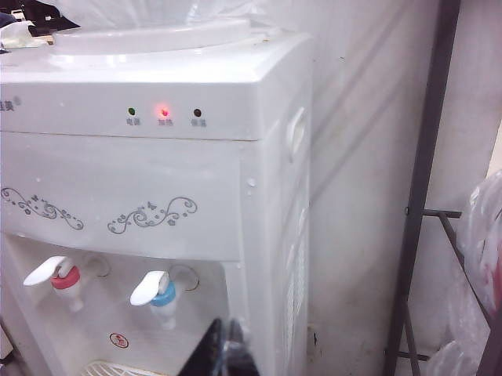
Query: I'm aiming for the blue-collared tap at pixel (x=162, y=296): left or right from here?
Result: left
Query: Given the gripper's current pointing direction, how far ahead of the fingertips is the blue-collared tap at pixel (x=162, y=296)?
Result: approx. 14.4 cm
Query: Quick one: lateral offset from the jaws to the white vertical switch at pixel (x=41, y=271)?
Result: 18.1 cm to the left
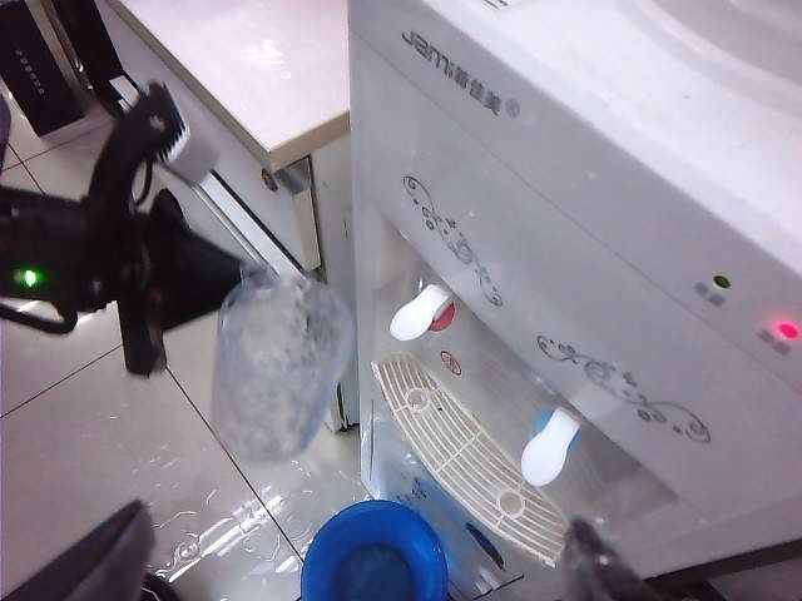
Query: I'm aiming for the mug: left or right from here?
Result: left
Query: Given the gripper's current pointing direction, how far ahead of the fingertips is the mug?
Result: approx. 18.3 cm
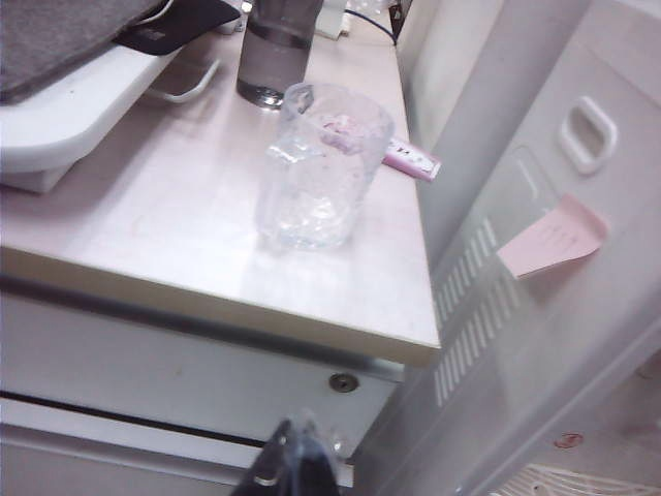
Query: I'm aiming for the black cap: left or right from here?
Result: left
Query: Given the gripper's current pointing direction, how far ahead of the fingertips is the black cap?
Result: approx. 41.1 cm
